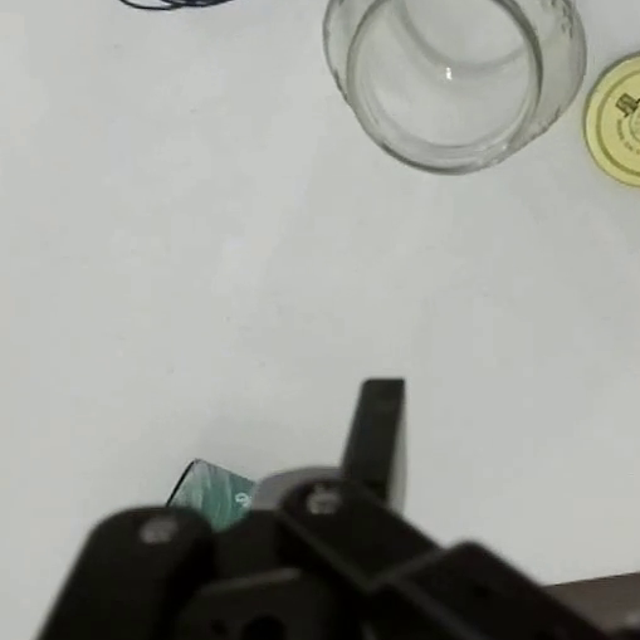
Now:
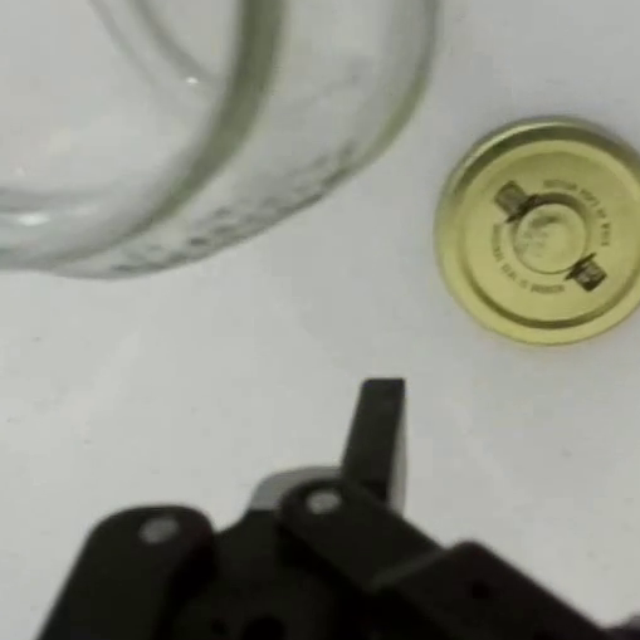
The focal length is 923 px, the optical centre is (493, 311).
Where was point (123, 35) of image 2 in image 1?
[399, 41]
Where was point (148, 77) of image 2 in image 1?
[414, 62]
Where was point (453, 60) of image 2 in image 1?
[583, 27]
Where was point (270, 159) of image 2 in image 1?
[485, 98]
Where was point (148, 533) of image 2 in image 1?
on the gripper
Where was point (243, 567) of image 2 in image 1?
on the gripper
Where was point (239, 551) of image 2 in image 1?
on the gripper
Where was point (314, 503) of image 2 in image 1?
on the gripper
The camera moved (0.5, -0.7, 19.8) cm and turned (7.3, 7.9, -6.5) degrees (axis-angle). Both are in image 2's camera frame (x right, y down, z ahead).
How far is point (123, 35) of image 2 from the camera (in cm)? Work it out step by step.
Same point in image 1: (399, 41)
Lens distortion: small
Corrected for the turn = (399, 41) rotated by (-7.3, -7.9, 6.5) degrees = (297, 144)
Disparity in x = 297 - 123 = 174 px
Pixels from centre = 297 - 493 = -196 px
Depth = (focal length * move right - pixels from centre * move ahead) / disparity = (923 * 0.5 - (-196) * 19.8) / 174 = (461.5 - (-3880.8)) / 174 = 4342.3 / 174 = 25.0 cm
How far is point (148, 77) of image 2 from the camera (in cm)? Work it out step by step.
Same point in image 1: (414, 62)
Lens distortion: small
Corrected for the turn = (414, 62) rotated by (-7.3, -7.9, 6.5) degrees = (310, 167)
Disparity in x = 310 - 148 = 162 px
Pixels from centre = 310 - 493 = -183 px
Depth = (focal length * move right - pixels from centre * move ahead) / disparity = (923 * 0.5 - (-183) * 19.8) / 162 = (461.5 - (-3623.4)) / 162 = 4084.9 / 162 = 25.2 cm
